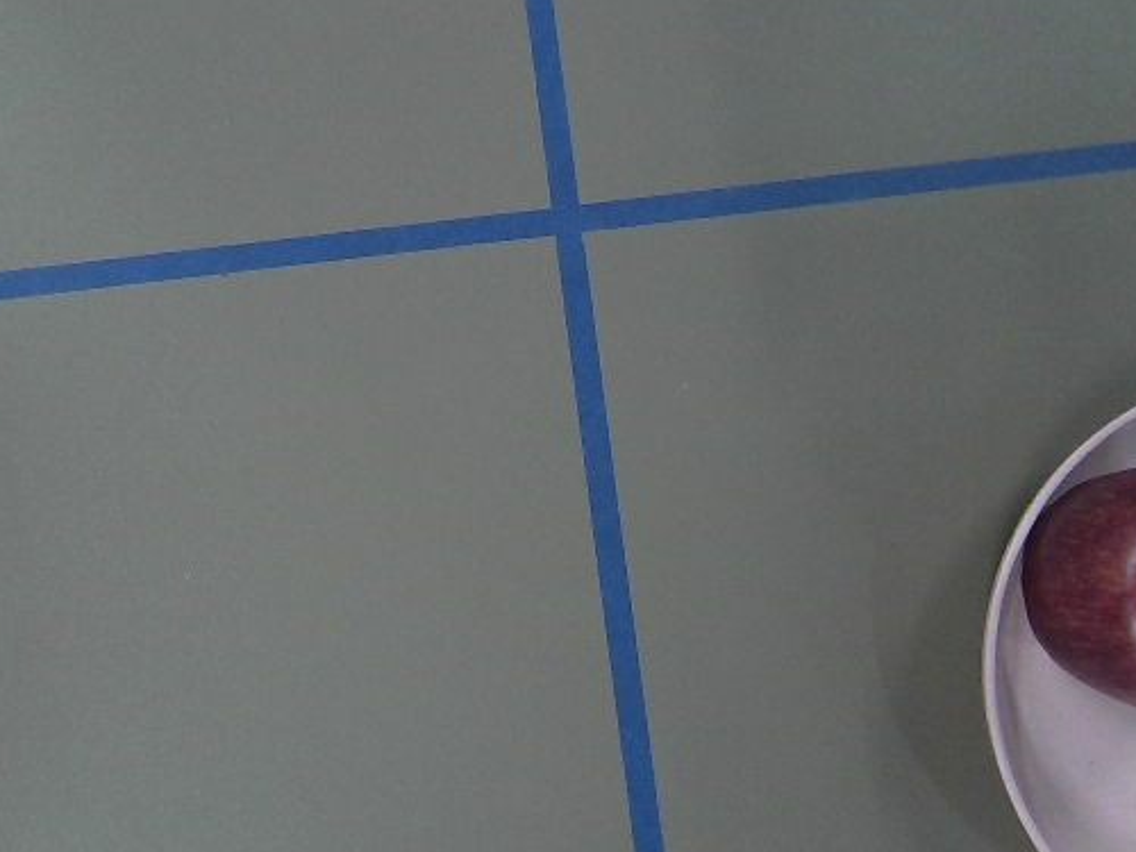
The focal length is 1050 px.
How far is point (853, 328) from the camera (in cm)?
37.0
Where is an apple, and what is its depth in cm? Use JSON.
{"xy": [1112, 550], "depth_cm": 30.9}
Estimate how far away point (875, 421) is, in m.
0.368
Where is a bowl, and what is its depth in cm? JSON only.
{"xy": [1100, 773], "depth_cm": 35.4}
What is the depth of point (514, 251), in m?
0.372
